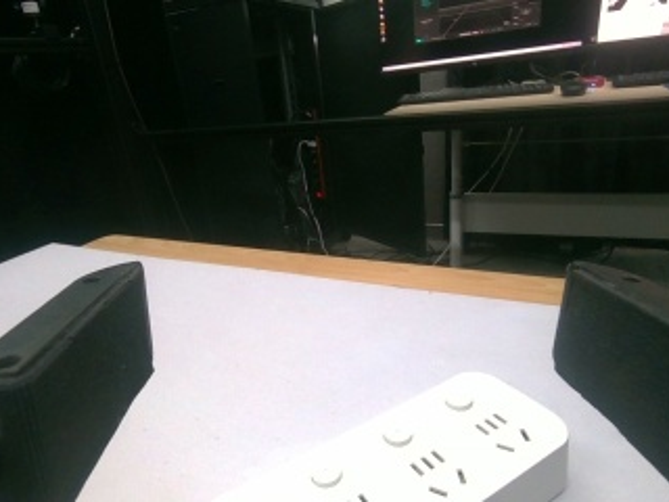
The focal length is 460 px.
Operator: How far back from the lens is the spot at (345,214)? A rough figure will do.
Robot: 2.3 m.
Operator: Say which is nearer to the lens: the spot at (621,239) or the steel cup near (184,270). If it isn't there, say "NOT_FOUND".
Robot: NOT_FOUND
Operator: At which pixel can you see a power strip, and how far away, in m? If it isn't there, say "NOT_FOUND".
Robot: (425,448), 0.2 m
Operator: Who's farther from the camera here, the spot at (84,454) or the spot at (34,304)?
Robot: The spot at (34,304).
